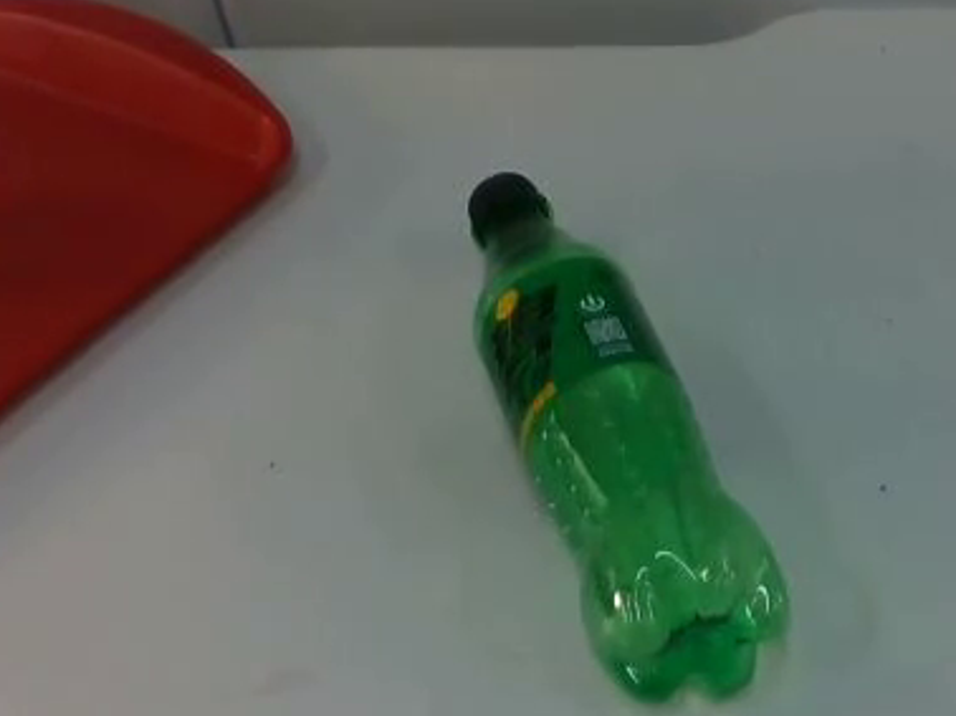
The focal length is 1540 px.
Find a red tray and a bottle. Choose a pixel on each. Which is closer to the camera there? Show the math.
Red tray: at (74, 148), depth ≈ 67.8 cm
Bottle: at (681, 573), depth ≈ 44.9 cm
Compare the depths: 44.9 < 67.8
Closer to the camera: bottle
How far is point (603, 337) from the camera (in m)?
0.49
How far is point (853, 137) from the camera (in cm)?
65.8
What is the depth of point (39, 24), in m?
0.70
